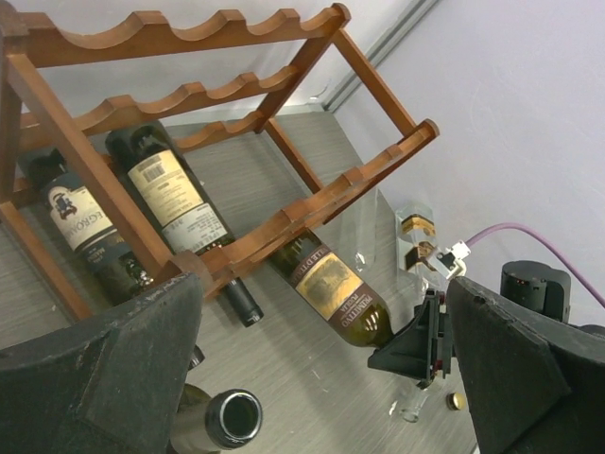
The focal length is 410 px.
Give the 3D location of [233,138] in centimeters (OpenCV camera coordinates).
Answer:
(-11.7, -15.0, 70.4)

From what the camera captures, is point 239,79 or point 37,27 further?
point 239,79

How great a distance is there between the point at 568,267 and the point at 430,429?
37.2cm

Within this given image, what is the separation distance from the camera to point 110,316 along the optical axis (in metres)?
0.102

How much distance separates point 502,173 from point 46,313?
72.3 cm

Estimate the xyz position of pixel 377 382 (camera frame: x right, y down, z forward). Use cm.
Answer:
(11.9, 24.6, 63.6)

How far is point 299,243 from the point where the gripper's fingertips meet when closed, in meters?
0.380

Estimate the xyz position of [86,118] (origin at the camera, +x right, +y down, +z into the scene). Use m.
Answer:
(-0.215, -0.108, 0.422)

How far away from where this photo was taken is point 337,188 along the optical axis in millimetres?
401

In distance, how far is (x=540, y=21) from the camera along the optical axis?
627mm

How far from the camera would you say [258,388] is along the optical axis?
0.528 metres

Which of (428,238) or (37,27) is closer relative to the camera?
(37,27)

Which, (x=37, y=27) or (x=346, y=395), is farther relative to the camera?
(x=346, y=395)

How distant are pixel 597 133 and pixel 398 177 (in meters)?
0.372

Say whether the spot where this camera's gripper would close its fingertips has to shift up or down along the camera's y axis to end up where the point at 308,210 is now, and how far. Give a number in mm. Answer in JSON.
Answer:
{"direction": "up", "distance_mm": 33}

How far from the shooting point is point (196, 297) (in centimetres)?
14.4

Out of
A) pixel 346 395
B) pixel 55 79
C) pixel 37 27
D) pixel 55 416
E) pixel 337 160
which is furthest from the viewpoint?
pixel 337 160

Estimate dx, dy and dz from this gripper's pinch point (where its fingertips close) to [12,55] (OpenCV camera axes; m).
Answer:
(-0.200, -0.133, 0.134)

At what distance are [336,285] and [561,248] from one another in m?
0.459

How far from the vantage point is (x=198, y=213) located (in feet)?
1.654

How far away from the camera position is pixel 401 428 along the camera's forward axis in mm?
618

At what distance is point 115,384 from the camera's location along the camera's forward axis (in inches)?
3.62

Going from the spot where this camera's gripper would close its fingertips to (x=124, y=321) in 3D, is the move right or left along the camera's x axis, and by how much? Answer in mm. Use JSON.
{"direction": "left", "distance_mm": 49}

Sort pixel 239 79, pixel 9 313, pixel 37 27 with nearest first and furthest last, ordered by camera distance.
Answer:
1. pixel 37 27
2. pixel 9 313
3. pixel 239 79

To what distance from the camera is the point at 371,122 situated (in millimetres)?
886

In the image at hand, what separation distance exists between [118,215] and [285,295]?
14.52 inches

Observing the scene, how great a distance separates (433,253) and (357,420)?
276mm
